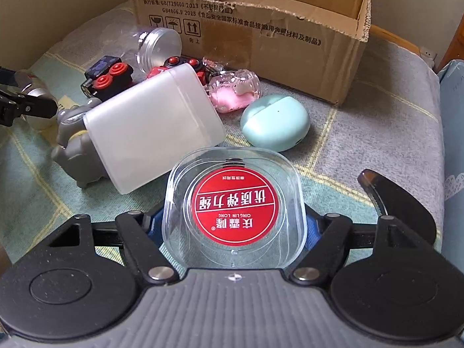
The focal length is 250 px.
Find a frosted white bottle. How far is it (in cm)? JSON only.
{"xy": [153, 129], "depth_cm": 14.9}
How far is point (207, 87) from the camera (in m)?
0.202
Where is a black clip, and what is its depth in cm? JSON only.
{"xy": [394, 199], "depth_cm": 15.4}
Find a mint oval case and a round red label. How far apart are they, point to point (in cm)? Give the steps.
Mint oval case: at (275, 123), depth ≈ 18.3 cm
Round red label: at (236, 212), depth ≈ 10.3 cm
Gap in the image plane ≈ 5.5 cm
Depth gap = 18.3 - 10.3 = 8.0 cm
Straight-line distance = sqrt(gap in the image plane^2 + depth gap^2) = sqrt(5.5^2 + 8.0^2) = 9.7 cm
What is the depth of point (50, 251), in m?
0.054
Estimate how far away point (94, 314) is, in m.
0.038
